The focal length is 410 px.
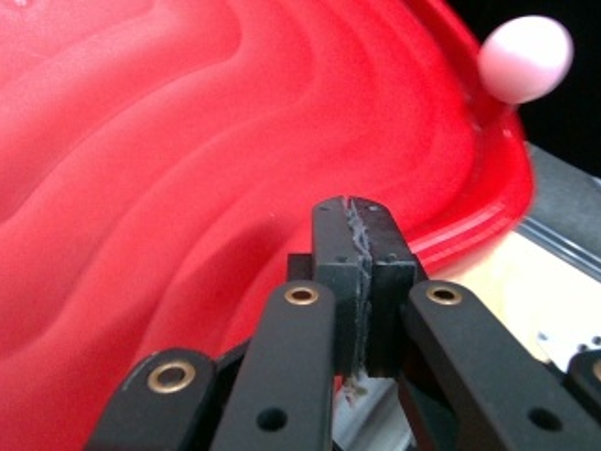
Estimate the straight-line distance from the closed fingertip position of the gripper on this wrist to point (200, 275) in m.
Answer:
0.042

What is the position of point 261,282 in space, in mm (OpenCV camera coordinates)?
(-12, 18, 125)

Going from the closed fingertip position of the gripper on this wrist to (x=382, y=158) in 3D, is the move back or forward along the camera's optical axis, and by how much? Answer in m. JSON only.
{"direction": "forward", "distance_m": 0.048}

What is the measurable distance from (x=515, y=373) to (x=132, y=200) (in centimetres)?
10.0

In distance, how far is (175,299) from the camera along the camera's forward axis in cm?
11.3

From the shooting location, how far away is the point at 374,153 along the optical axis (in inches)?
6.23

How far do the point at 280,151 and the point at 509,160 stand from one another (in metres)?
0.096

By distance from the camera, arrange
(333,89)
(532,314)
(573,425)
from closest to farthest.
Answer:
(573,425) → (333,89) → (532,314)

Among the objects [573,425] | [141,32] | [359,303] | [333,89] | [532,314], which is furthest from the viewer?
[532,314]

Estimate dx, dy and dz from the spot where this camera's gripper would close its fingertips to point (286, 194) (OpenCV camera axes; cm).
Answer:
(-1.6, -1.2, 2.4)

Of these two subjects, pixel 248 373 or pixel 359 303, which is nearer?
pixel 248 373

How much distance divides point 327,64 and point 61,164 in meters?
0.101

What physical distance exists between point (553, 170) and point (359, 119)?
4.544ft

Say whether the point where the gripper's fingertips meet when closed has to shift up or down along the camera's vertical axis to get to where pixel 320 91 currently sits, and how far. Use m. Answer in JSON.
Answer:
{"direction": "up", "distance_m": 0.053}

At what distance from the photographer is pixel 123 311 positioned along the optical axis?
10.6 cm

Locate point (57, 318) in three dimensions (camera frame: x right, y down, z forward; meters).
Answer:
(-0.060, 0.023, 0.100)

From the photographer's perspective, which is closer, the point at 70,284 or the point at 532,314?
the point at 70,284

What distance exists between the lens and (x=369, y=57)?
6.65 inches

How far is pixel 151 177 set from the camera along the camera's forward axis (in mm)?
118

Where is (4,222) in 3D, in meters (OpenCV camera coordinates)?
(-0.072, -0.001, 0.099)

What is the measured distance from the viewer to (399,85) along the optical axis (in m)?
0.173

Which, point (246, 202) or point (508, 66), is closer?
point (246, 202)

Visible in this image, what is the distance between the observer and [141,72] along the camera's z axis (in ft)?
0.406

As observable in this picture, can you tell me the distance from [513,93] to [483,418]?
0.509 ft

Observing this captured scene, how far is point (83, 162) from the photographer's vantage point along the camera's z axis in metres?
0.110

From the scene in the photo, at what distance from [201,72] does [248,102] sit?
0.018 metres

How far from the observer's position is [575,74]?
101.2cm
